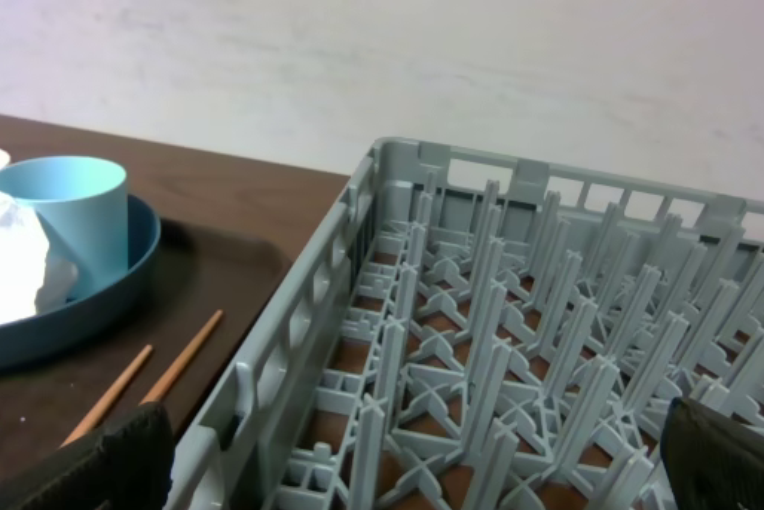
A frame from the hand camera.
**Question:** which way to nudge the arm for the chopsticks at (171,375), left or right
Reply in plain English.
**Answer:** Pretty sure it's left.

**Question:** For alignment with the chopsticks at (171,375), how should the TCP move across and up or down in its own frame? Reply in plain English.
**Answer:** Shift 153 mm left and 114 mm down.

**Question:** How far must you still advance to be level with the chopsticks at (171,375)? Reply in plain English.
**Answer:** 168 mm ahead.

